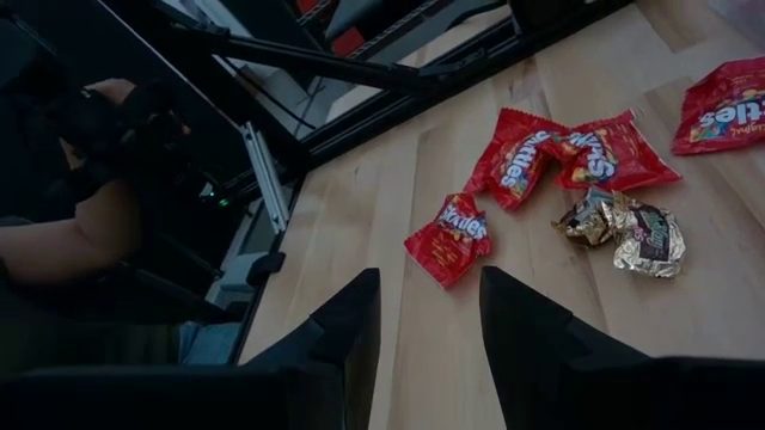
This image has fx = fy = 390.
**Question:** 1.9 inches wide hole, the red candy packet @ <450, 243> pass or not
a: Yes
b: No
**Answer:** b

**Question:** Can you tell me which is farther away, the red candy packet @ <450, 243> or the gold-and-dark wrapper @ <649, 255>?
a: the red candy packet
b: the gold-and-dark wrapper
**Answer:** a

